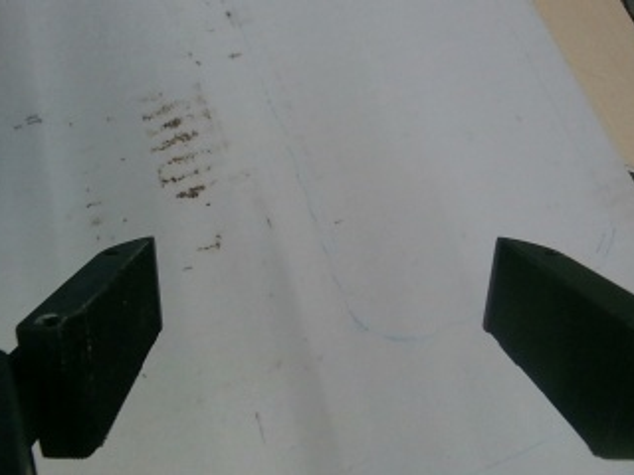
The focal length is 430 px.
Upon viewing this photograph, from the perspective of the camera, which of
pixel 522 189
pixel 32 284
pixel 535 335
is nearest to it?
pixel 535 335

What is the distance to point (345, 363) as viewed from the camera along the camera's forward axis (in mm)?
231

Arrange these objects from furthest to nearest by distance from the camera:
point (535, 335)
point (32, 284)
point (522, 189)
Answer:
1. point (522, 189)
2. point (32, 284)
3. point (535, 335)

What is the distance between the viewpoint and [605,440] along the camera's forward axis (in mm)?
73

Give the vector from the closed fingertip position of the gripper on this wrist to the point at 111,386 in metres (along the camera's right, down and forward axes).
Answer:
(-0.037, 0.021, -0.038)

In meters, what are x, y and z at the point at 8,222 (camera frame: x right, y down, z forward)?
(-0.168, -0.008, 0.221)

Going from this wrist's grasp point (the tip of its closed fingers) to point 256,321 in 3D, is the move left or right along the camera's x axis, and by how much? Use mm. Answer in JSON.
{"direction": "left", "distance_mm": 32}

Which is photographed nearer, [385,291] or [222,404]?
[222,404]

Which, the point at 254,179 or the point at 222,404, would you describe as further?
the point at 254,179

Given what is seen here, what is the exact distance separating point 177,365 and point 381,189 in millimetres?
151

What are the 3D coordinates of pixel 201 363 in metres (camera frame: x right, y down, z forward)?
(-0.060, 0.065, 0.219)

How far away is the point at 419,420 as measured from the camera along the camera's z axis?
0.229 meters

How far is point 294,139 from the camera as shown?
0.259m

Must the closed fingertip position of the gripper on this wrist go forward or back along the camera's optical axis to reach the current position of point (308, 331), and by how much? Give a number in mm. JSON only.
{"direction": "forward", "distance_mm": 119}

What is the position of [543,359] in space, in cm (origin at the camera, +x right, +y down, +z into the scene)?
(4.3, 2.3, 8.6)

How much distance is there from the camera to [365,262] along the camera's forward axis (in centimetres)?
24.7

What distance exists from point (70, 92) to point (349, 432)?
250mm

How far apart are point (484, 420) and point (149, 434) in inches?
6.83

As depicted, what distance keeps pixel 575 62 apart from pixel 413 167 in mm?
158

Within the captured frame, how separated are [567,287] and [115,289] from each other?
3.20 inches

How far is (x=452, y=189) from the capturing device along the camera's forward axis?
0.267 meters

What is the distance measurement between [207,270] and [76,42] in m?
0.167

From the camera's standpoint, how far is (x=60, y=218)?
226mm

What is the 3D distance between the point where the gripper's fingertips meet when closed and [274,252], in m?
0.129

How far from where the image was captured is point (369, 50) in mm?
284

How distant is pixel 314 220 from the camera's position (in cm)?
24.8

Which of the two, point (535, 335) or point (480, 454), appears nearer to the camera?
point (535, 335)
